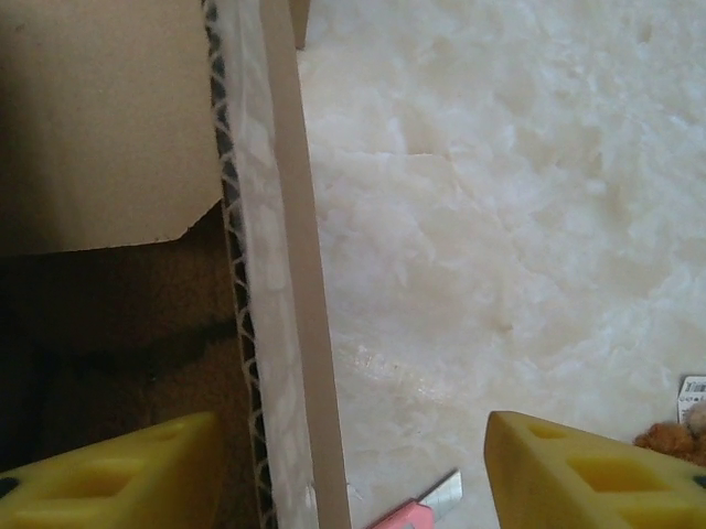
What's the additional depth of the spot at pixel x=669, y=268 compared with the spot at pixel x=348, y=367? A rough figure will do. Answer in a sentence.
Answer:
The range offset of the spot at pixel x=669, y=268 beyond the spot at pixel x=348, y=367 is 51 mm.
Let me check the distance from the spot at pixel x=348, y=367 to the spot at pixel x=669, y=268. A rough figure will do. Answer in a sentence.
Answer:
The segment joining the spot at pixel x=348, y=367 and the spot at pixel x=669, y=268 has a length of 267 mm.
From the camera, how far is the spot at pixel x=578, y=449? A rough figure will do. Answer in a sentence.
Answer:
In camera coordinates, the spot at pixel x=578, y=449 has a depth of 72 mm.
